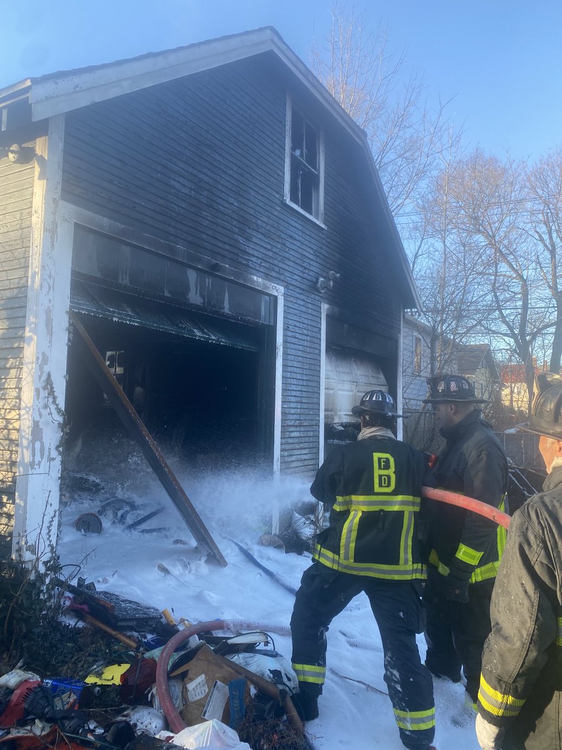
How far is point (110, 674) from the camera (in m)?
3.430
